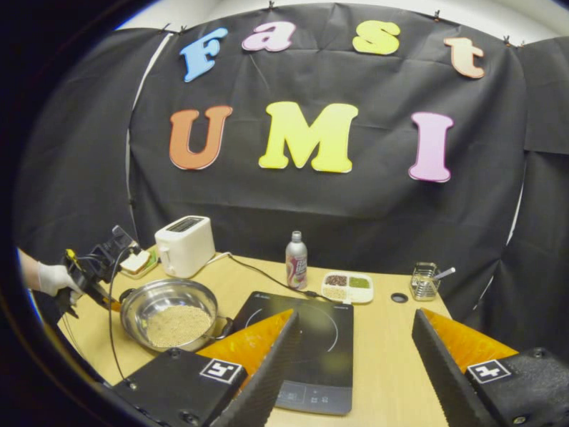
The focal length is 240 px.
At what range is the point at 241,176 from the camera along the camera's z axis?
866 mm

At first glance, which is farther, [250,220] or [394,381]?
[250,220]

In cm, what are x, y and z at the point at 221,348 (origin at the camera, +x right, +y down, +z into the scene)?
(-3.9, 7.6, 9.7)

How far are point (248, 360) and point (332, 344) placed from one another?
378 millimetres

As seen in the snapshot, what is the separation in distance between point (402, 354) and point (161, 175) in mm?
1170

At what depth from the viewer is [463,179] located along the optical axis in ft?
2.097

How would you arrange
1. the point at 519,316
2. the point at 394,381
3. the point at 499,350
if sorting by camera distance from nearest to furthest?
the point at 499,350 → the point at 394,381 → the point at 519,316

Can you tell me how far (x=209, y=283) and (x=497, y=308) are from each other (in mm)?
1148

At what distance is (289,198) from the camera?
835 mm

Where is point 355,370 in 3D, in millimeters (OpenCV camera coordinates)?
(111, 352, 338)

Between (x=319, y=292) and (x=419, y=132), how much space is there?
0.698 meters

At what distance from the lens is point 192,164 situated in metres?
0.913

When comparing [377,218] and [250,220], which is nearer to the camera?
[377,218]

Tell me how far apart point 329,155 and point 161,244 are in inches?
25.79

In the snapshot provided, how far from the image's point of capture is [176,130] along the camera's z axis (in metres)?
0.910

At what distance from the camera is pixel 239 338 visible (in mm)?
109

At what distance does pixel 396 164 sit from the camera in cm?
70.8

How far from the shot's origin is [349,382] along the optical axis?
279 mm

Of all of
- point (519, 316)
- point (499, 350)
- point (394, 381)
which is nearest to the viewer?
point (499, 350)

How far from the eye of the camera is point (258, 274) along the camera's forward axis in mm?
767

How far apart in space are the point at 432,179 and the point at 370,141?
269 millimetres

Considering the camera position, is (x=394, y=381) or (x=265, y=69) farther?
(x=265, y=69)

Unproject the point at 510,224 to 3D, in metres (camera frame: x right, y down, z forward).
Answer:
(0.870, 0.038, 0.578)
